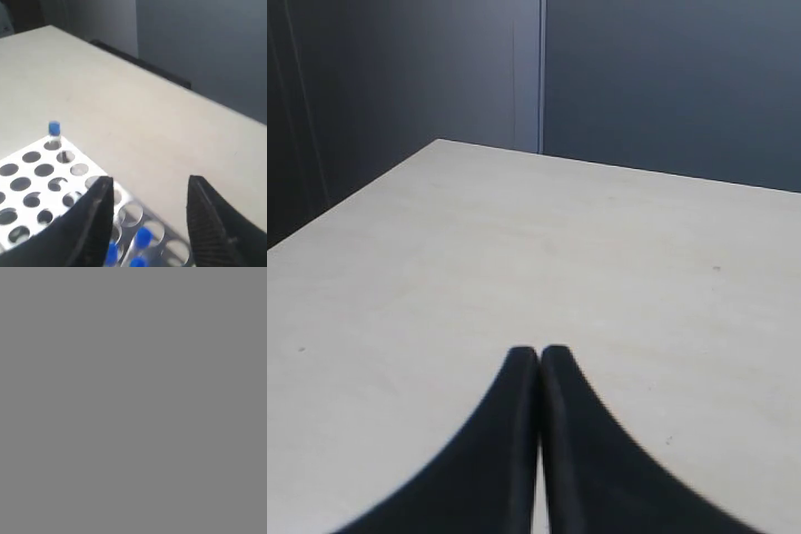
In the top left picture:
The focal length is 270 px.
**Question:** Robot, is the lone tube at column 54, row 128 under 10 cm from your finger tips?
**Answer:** No.

